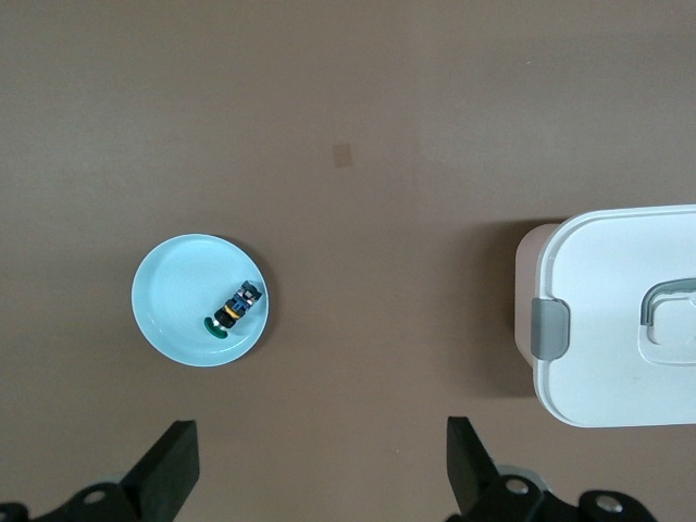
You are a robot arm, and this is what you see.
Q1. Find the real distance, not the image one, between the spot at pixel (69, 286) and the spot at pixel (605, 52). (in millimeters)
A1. 783 mm

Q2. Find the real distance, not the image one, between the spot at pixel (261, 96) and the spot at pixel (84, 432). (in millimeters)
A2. 553 mm

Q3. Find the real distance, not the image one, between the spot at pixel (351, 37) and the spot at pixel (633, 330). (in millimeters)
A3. 470 mm

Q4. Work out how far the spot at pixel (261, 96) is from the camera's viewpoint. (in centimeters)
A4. 54.3 cm

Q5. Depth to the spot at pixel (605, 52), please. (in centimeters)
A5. 53.3 cm

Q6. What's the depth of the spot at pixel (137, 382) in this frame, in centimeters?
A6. 61.0 cm

